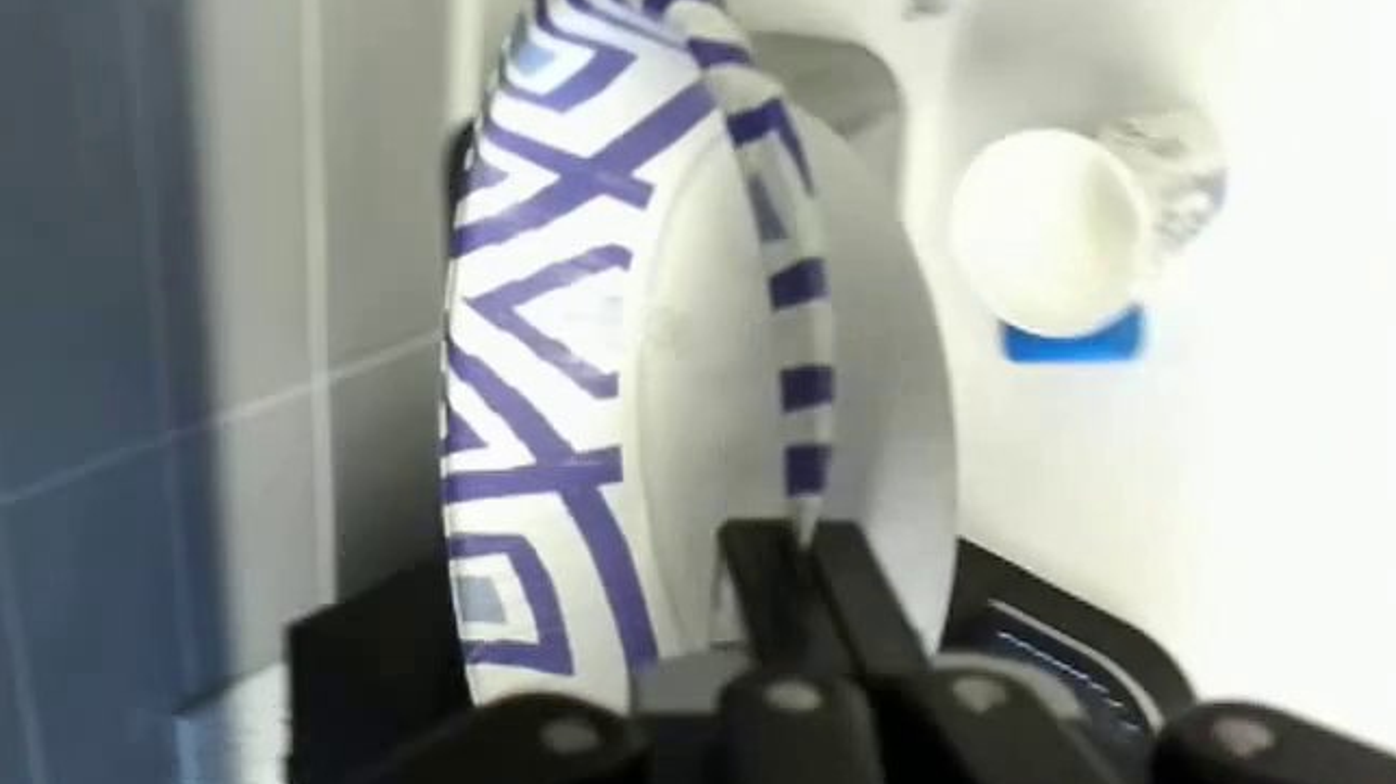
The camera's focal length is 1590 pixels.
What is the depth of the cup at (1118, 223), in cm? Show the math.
Real span ≈ 11.4 cm
Edge pixels: (954, 247), (1218, 210)
Apparent span = sqrt((1218 - 954)^2 + (247 - 210)^2) = 267 px
Depth = focal length * real span / apparent span = 1590 * 11.4 / 267 = 67.9 cm
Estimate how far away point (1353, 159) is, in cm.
66.8
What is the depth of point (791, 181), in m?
0.170
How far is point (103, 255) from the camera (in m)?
0.806
